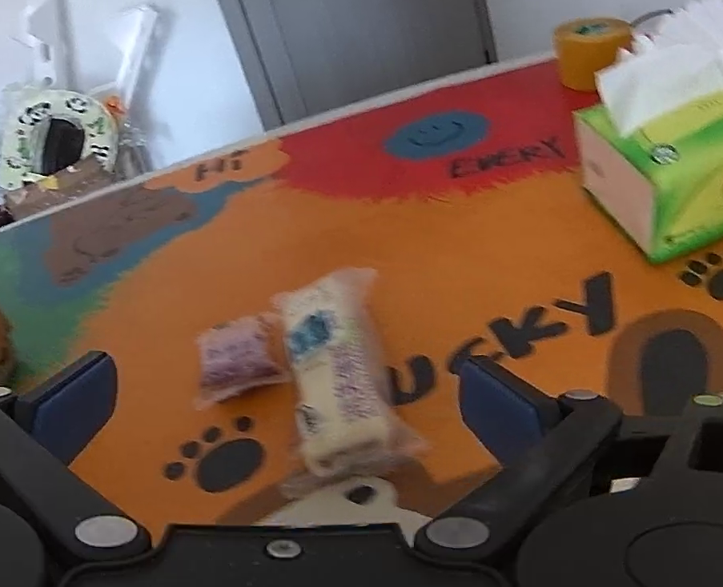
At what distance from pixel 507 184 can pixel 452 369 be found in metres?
0.174

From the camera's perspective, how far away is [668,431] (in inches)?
3.31

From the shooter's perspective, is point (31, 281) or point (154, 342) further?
point (31, 281)

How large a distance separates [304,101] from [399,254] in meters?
1.703

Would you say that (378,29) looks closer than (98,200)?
No

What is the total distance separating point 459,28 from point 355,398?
1.921 metres

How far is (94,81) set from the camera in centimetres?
176.3

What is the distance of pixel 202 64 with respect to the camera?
1.813 m

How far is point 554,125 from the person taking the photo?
46.3 cm

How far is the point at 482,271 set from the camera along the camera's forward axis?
34.7cm

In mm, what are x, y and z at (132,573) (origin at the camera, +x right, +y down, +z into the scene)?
(-22, 29, 52)

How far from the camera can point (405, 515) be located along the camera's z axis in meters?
0.236

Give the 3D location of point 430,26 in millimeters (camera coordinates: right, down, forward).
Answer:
(251, -887, 1872)

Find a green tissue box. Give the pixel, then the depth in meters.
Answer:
(700, 170), 0.271 meters

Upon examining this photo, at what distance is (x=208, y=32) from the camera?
1.754 meters

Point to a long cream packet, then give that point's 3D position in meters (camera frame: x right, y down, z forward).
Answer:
(339, 382), at (-0.009, 0.039, 0.259)

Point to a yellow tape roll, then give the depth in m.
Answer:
[592,50], 0.476 m

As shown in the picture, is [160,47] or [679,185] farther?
[160,47]

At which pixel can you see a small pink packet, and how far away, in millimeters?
(239, 358), 302 millimeters

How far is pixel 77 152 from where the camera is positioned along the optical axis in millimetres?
1650
